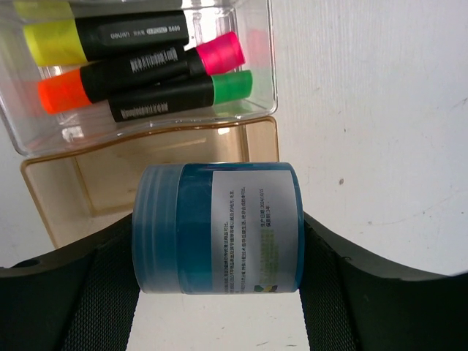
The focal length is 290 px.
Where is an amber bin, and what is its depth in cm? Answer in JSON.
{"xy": [82, 190], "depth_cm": 24.2}
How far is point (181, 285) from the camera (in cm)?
11.1
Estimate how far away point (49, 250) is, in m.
0.253
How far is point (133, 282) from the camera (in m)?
0.118
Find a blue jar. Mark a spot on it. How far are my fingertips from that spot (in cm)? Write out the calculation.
Where the fingertips would meet: pixel (222, 211), depth ≈ 14.9 cm
Blue jar: pixel (218, 227), depth ≈ 10.8 cm
Forward = object depth - fingertip depth = 10.8 - 14.9 = -4.1 cm
Right of the fingertips ≈ 0.0 cm
Down from the fingertips ≈ 0.1 cm
Straight-line distance = √(forward² + right² + down²) = √((-4.1)² + 0.0² + 0.1²) = 4.1 cm
